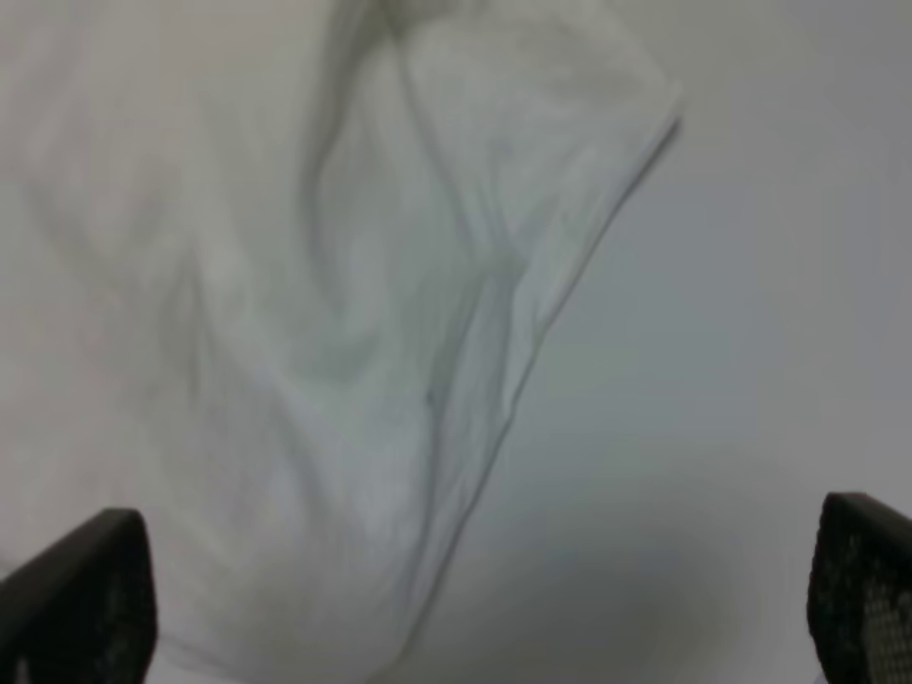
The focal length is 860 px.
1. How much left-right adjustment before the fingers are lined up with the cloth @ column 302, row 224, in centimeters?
Should be 4 centimeters left.
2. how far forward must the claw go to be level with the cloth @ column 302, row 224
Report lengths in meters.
Around 0.11 meters to go.
